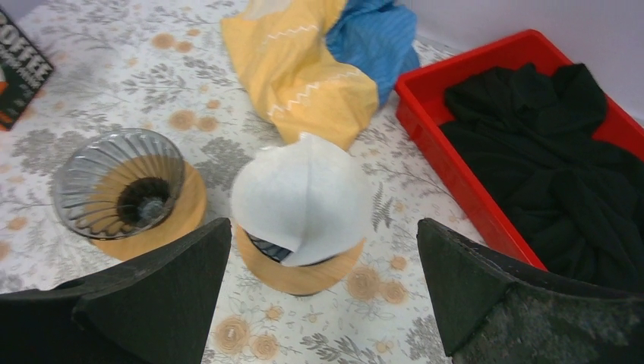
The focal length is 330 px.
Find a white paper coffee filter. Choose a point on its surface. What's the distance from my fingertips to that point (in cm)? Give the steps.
Where the fingertips would meet: at (323, 226), depth ≈ 14.9 cm
White paper coffee filter: at (301, 199), depth ≈ 23.8 cm
Ahead = object depth − fingertip depth = 23.8 − 14.9 = 8.9 cm
Right of the fingertips ≈ -1.7 cm
Down from the fingertips ≈ -0.9 cm
Distance = √(ahead² + right² + down²) = √(8.9² + (-1.7)² + (-0.9)²) = 9.1 cm
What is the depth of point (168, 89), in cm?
53.6
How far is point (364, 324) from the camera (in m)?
0.403
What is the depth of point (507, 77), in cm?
53.2
